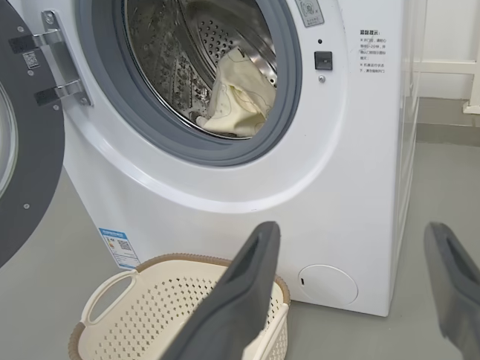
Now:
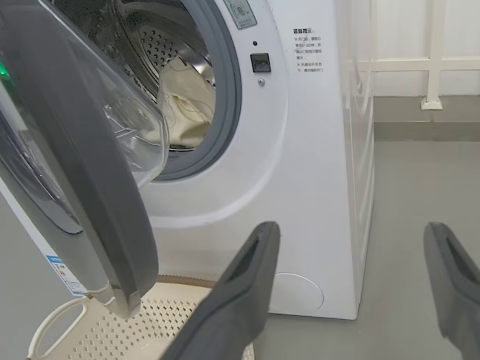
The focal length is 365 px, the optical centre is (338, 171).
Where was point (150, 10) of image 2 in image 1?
[211, 0]
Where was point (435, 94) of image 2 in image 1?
[479, 99]
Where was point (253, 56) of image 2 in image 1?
[316, 54]
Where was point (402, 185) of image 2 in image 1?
[438, 188]
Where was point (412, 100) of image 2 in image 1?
[454, 103]
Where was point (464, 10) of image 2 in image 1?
out of view
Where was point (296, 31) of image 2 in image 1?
[362, 32]
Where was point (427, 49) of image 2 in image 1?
[474, 52]
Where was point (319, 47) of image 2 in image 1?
[384, 49]
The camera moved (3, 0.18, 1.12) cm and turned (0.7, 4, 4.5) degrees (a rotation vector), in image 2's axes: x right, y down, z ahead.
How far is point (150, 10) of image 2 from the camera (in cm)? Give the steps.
In image 1: (211, 0)
Lens distortion: small
Corrected for the turn = (211, 0) rotated by (-0.7, -4, -4.5) degrees = (169, 12)
Parallax in x = 169 − 150 = 19 px
Pixels from centre = 169 − 338 = -169 px
Depth = (focal length × move right − pixels from centre × move ahead) / parallax = (365 × 3 − (-169) × 1.12) / 19 = (1095 − (-189.28)) / 19 = 1284.28 / 19 = 67.6 cm
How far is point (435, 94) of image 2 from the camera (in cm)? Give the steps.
In image 1: (479, 99)
Lens distortion: small
Corrected for the turn = (479, 99) rotated by (-0.7, -4, -4.5) degrees = (444, 96)
Parallax in x = 444 − 435 = 9 px, too small to triangulate
Depth by eye ≈ 117.1 cm
